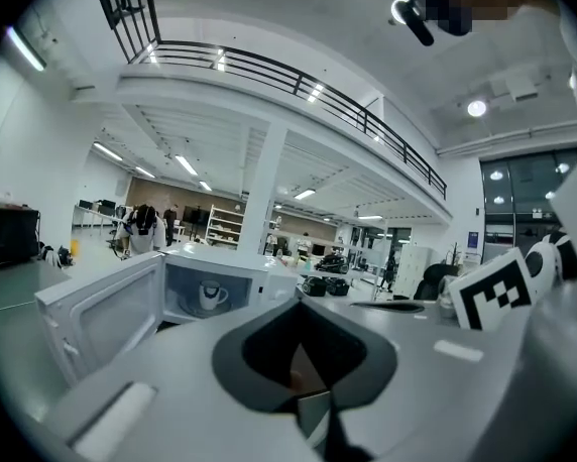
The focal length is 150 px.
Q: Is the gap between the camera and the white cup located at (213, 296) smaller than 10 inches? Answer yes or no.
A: no
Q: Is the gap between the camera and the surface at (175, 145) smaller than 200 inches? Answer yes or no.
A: yes
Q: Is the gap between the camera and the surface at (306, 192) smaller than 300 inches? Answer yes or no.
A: yes
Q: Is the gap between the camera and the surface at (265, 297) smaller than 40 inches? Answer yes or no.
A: yes
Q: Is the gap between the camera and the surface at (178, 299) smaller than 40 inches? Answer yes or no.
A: yes
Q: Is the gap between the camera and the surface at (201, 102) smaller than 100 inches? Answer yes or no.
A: yes
